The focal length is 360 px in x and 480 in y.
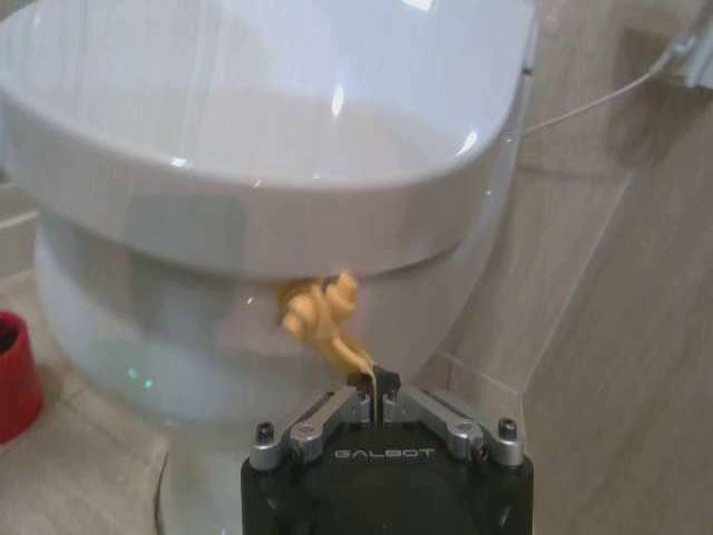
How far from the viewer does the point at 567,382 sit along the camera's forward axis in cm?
67.0

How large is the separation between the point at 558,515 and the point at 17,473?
2.374 feet

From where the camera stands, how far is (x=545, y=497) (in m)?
0.618

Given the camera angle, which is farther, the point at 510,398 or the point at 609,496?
the point at 510,398

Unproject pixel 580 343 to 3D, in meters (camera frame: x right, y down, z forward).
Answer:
(0.420, 0.101, 0.672)

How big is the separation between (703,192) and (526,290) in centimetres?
29.5

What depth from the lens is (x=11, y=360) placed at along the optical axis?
16.74 inches

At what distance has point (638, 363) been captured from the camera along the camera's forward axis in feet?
1.641

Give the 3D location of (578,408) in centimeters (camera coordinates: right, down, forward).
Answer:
(37.7, 17.4, 60.9)

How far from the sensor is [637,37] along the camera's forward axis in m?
0.604

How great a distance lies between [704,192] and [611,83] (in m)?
0.223

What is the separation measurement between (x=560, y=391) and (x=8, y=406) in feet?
2.761

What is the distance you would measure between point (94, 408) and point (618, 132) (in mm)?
890

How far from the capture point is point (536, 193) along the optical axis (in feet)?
2.259

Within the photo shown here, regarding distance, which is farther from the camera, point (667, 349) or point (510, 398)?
point (510, 398)

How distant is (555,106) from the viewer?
25.93 inches

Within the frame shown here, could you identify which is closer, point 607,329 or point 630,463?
point 630,463

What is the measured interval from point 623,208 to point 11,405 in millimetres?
939

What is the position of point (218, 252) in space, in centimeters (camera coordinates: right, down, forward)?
(-6.3, -0.7, 16.2)

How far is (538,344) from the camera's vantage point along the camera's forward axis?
29.11 inches

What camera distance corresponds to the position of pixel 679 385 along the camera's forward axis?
0.421m
